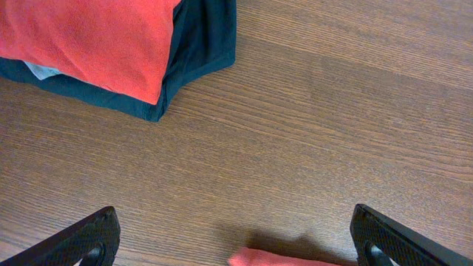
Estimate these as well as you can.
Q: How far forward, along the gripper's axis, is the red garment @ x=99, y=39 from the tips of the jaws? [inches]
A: 4.0 in
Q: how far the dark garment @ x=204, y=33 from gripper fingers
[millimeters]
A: 212 mm
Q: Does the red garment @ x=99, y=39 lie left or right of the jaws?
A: Left
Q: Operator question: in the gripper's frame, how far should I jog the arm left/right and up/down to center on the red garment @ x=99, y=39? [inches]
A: 3.6 in left; 2.3 in up
